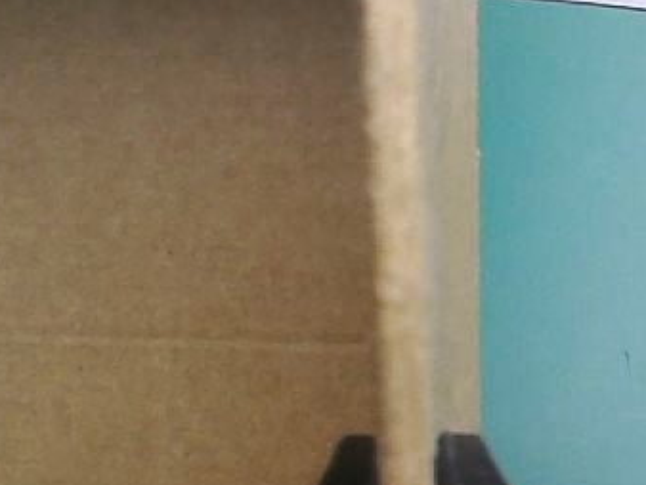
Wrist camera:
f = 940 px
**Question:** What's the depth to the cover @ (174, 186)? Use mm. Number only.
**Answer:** 169

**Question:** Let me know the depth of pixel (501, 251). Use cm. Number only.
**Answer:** 49.7

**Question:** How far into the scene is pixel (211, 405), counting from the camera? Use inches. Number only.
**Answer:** 6.9

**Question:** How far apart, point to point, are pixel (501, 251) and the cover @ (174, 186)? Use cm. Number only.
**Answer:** 35.0

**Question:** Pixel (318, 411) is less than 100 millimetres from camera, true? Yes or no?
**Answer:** no

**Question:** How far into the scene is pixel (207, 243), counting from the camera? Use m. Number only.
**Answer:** 0.170

